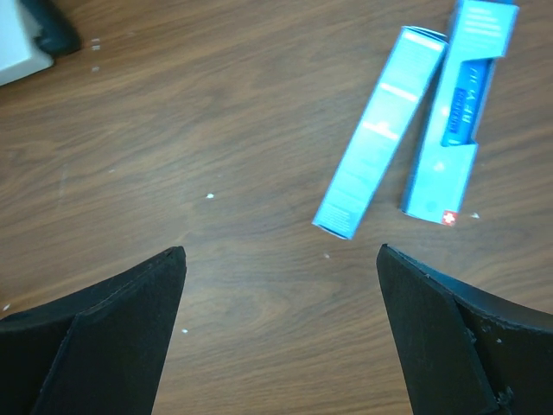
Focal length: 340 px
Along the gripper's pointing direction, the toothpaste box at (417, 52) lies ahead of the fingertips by 15.9 centimetres.
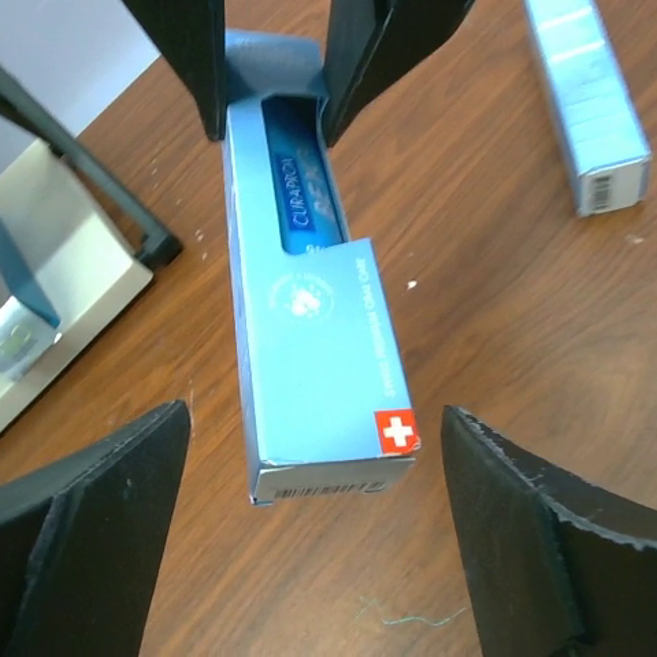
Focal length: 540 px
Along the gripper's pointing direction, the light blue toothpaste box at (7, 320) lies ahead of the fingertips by 15.9 centimetres.
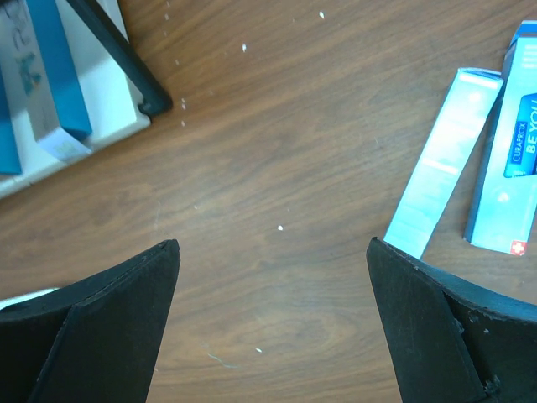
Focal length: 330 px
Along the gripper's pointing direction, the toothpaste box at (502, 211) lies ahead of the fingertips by 7.4 centimetres.
